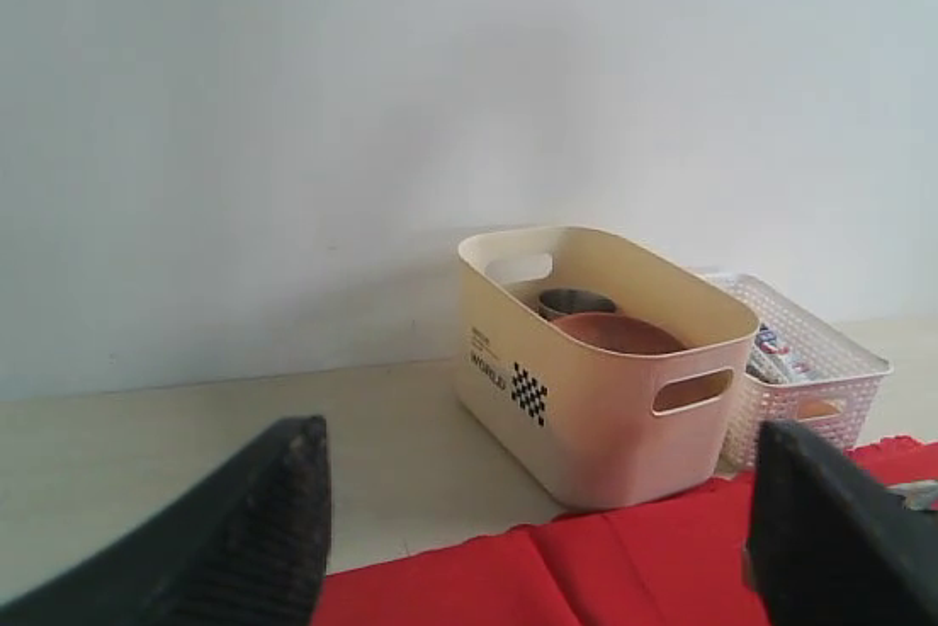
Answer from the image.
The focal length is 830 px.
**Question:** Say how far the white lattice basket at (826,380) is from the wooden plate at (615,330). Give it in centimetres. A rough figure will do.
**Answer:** 17 cm.

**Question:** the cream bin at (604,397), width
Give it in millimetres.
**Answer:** 241 mm.

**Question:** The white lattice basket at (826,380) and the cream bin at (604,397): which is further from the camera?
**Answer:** The white lattice basket.

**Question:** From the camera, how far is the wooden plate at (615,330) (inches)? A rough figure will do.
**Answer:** 27 in.

